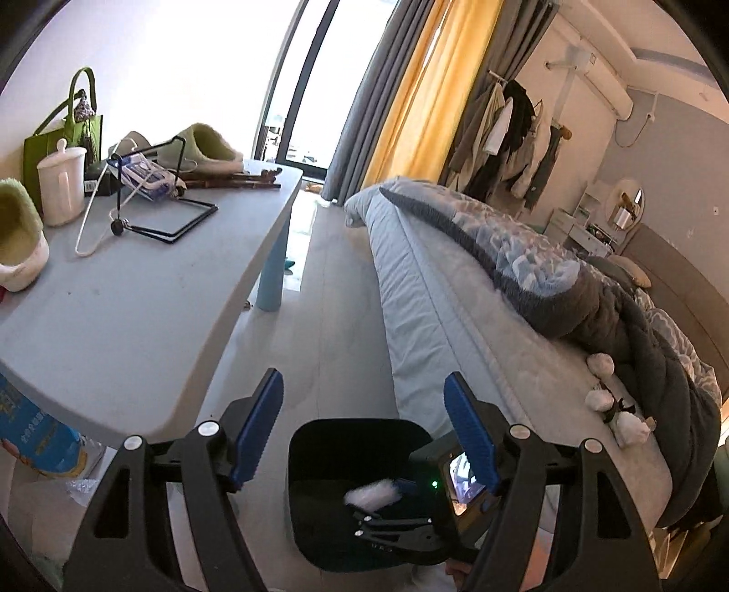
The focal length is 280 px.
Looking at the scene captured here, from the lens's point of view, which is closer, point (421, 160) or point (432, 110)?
point (432, 110)

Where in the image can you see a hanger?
(98, 219)

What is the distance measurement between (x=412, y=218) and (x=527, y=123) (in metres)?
1.52

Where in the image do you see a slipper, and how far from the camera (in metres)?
(207,146), 0.426 metres

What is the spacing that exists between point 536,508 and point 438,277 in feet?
1.73

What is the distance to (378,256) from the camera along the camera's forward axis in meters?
0.91

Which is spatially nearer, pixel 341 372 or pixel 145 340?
pixel 145 340

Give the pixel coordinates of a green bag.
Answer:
(69, 123)

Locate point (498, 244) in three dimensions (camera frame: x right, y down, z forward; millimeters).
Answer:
(299, -129, 558)

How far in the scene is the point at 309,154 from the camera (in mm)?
2008

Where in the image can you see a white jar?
[62,182]

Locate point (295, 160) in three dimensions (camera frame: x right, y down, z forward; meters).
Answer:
(-0.549, -1.156, 2.024)

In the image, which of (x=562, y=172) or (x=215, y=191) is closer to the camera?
(x=215, y=191)

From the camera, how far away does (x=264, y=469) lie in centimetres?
50.1

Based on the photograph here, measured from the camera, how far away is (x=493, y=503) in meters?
0.16

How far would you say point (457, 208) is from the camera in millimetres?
707

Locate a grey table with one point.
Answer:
(114, 310)

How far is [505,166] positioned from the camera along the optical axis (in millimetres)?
1770

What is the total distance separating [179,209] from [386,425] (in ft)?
1.47

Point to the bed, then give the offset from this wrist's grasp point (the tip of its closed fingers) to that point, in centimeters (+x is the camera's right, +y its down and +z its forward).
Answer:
(501,319), offset (22.6, -0.8, 28.4)

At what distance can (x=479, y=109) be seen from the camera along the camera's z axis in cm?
134.6

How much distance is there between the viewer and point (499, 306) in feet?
1.46

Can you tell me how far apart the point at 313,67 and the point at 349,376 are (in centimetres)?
211.1
